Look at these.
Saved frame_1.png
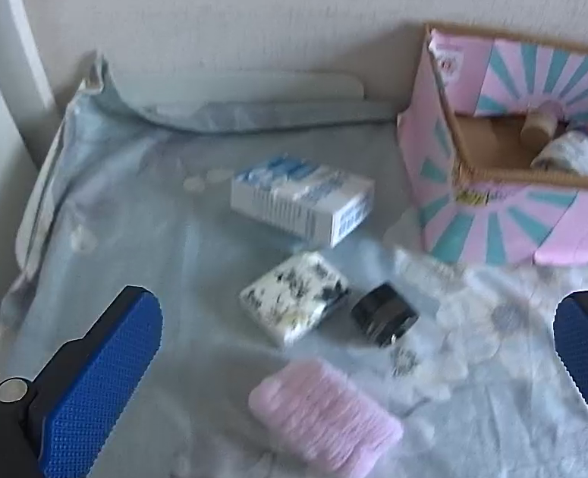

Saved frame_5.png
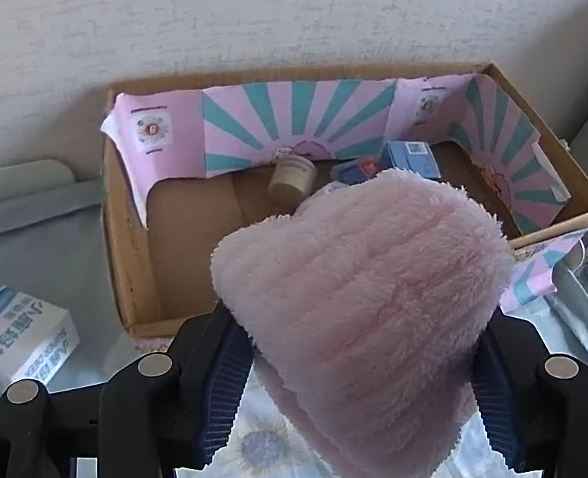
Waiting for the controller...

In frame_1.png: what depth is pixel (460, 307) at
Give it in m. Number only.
0.334
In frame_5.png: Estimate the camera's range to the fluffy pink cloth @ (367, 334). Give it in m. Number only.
0.091
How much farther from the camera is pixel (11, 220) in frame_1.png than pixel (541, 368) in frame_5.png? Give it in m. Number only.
0.317
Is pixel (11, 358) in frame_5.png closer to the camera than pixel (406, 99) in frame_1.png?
Yep
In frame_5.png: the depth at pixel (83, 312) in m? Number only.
0.308
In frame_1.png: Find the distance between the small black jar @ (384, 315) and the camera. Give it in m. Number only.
0.309
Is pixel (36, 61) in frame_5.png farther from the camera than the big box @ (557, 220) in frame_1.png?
Nope
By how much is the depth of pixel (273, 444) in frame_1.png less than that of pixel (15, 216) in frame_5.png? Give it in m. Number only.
0.042
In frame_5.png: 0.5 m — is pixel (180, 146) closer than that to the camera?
Yep
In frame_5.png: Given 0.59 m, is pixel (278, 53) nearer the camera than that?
Yep
